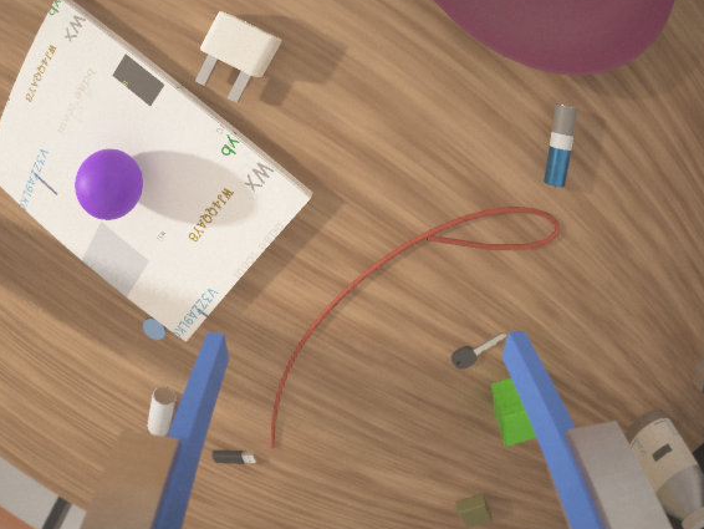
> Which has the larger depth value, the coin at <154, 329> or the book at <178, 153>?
The coin.
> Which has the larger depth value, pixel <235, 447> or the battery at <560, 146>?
Pixel <235, 447>.
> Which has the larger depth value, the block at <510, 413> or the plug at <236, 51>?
The block.
